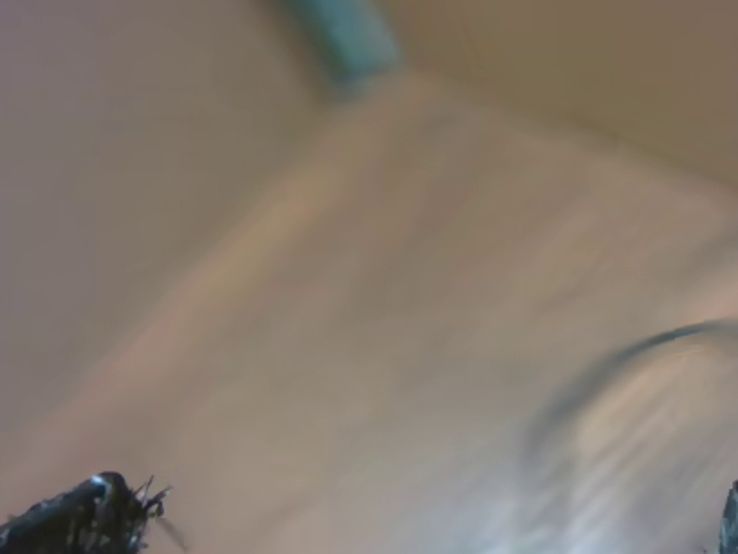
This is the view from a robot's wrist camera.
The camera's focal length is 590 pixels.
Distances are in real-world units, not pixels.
The vector from the spot at (545, 190) to the spot at (612, 120) has a length of 6.8 centimetres.
Between the spot at (636, 536) and the spot at (545, 190), the greater distance from the camera belongs to the spot at (545, 190).
The scene depth at the spot at (74, 210) is 49.7 centimetres.
From the viewpoint of this photo, the spot at (244, 150) is 56.4 centimetres away.
The spot at (18, 228) has a depth from the camera of 47.9 centimetres.
